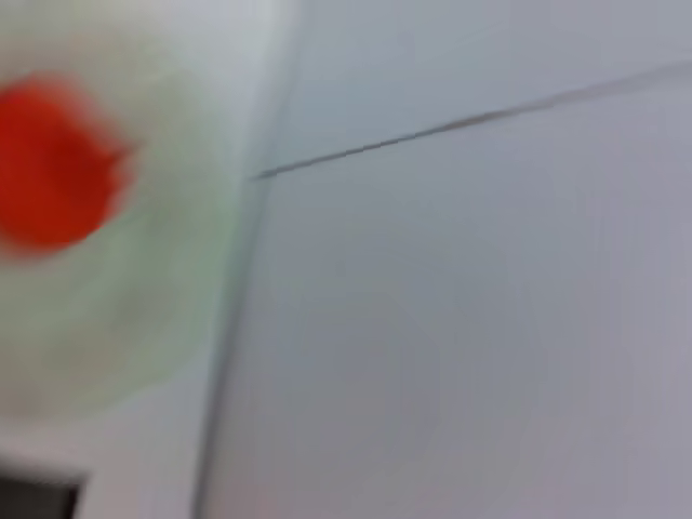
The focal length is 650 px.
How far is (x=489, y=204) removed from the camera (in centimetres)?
43.0

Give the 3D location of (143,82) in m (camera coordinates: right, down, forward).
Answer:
(-0.130, -0.111, 0.410)

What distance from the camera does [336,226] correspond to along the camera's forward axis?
0.49 m

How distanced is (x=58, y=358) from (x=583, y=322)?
11.86 inches

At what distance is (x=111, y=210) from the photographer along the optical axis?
374mm

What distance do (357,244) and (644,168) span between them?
19.4cm

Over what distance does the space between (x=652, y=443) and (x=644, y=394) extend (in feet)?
0.08

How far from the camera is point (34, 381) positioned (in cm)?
37.4

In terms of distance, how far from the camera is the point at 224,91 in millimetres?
546

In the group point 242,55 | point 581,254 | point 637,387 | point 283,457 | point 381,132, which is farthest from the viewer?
point 242,55

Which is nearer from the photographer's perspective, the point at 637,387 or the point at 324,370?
the point at 637,387

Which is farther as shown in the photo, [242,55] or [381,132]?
[242,55]

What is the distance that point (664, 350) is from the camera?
34.2 centimetres

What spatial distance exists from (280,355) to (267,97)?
0.25 meters

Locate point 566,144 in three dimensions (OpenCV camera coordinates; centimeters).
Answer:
(13.5, -7.4, 41.9)

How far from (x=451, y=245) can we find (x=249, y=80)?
0.26 m

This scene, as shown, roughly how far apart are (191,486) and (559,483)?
0.852ft

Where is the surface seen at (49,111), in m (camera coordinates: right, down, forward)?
(-0.155, -0.076, 0.338)

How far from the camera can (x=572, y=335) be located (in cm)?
36.9

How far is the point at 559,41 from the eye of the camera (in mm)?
454

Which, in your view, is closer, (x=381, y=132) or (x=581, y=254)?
(x=581, y=254)

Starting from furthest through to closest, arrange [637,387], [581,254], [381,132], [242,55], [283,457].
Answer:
[242,55] > [381,132] > [283,457] > [581,254] > [637,387]

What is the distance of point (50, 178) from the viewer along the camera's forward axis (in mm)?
335
